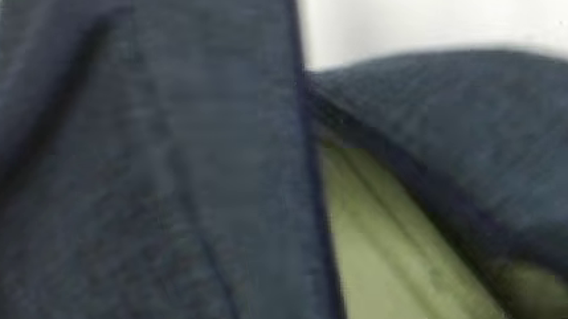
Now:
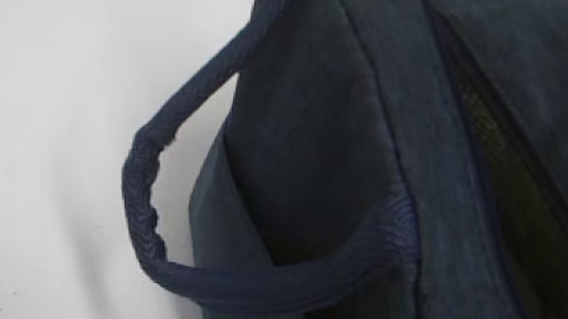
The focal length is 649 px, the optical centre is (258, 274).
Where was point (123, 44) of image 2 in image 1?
out of view
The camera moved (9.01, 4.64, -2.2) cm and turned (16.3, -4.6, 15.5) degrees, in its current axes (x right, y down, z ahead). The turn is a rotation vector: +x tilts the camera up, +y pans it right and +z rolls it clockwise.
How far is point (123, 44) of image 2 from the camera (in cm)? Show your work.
Same point in image 1: out of view, so can't triangulate
Estimated depth ≈ 26.8 cm
